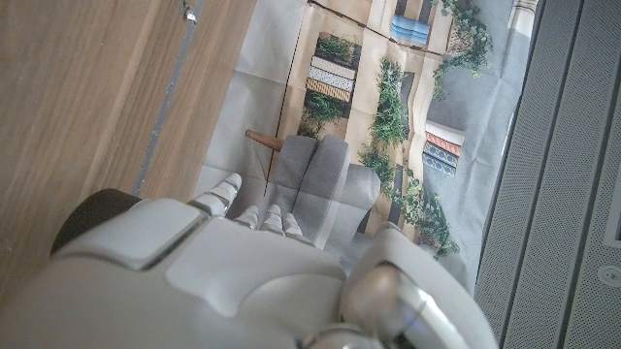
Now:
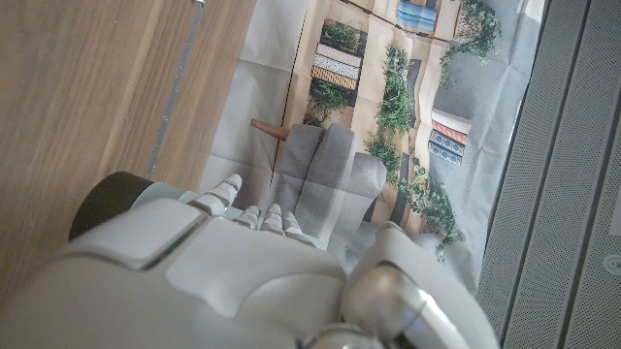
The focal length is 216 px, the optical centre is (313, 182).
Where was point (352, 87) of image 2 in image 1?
[346, 99]
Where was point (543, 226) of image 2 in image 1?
[539, 236]
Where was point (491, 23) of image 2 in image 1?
[483, 38]
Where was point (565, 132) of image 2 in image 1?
[558, 142]
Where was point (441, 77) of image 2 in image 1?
[434, 89]
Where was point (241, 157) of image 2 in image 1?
[235, 167]
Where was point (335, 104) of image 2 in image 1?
[329, 115]
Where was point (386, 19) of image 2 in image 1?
[380, 33]
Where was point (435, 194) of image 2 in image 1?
[429, 205]
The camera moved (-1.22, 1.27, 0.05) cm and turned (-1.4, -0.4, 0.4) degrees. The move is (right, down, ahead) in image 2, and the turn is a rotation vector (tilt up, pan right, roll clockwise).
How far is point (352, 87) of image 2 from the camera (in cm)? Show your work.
In image 1: (346, 99)
Lens distortion: small, but non-square pixels can throw off triangulation
Estimated depth ≈ 59.5 cm
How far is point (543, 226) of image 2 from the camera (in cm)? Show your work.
In image 1: (539, 236)
Lens distortion: small
Without the rotation = (539, 236) rotated by (1.4, 0.4, -0.4) degrees = (541, 229)
Shift in y = 229 - 226 = 3 px, too small to triangulate
Estimated depth ≈ 109.4 cm
